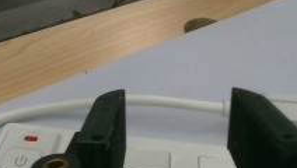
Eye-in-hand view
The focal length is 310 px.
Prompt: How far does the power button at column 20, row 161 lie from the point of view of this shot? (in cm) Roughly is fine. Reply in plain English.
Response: The distance from the camera to the power button at column 20, row 161 is 15 cm.

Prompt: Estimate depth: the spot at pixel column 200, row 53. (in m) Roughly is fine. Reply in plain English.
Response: The spot at pixel column 200, row 53 is at a depth of 0.26 m.

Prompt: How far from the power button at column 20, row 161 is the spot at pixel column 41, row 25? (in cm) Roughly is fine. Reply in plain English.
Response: distance from the spot at pixel column 41, row 25 to the power button at column 20, row 161 is roughly 132 cm

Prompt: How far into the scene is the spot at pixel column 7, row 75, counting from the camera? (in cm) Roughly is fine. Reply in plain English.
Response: The camera sees the spot at pixel column 7, row 75 at a depth of 26 cm.

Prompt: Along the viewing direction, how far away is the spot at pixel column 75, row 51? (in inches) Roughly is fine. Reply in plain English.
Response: Looking through the camera, the spot at pixel column 75, row 51 is about 11 in away.

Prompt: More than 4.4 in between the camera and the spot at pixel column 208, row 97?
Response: yes

